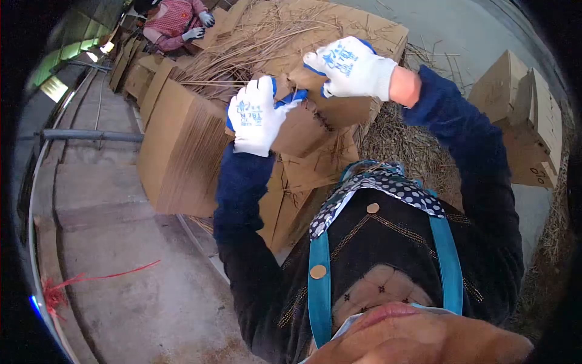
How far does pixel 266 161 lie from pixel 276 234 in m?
0.489

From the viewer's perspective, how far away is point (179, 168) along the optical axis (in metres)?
0.639

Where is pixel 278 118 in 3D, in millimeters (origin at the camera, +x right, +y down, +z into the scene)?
(-29, -108, 284)

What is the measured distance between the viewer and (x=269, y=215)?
0.745m

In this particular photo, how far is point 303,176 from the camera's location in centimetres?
66.1

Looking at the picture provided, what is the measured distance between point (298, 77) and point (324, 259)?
26.2cm

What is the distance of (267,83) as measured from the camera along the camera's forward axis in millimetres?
249

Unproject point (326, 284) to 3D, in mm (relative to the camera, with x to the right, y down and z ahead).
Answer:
(35, 116, 197)

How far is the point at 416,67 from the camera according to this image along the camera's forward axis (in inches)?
37.20

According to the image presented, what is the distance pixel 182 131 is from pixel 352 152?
1.958 feet

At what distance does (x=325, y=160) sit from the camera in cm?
61.9

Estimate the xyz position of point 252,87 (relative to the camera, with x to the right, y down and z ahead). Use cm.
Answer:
(-6.7, -14.9, 25.0)

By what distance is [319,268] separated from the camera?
217 mm

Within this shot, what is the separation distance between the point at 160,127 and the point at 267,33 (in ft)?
2.248

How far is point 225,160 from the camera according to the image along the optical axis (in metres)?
0.301

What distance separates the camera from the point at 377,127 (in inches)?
45.07
